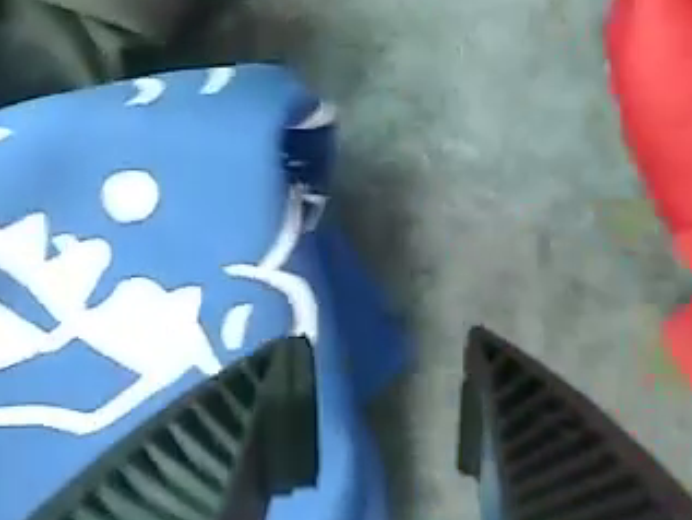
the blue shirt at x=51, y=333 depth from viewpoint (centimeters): 20.9
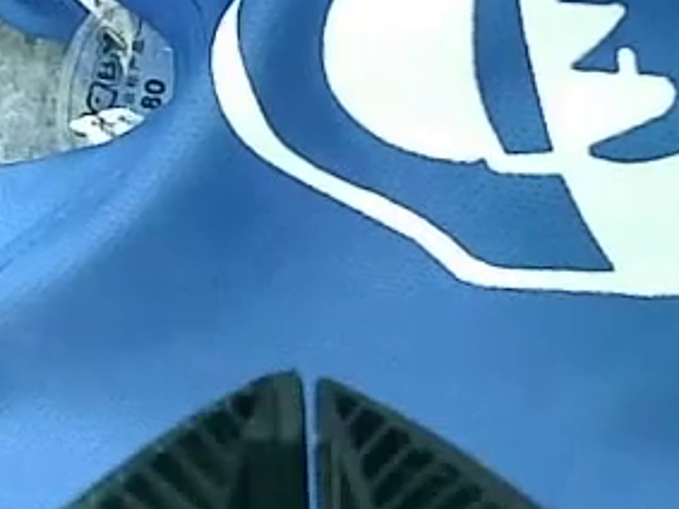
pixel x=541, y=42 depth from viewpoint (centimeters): 15.5
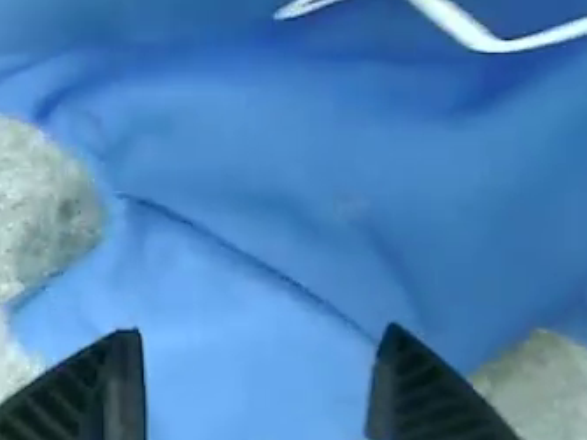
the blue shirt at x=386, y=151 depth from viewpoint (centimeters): 18.6
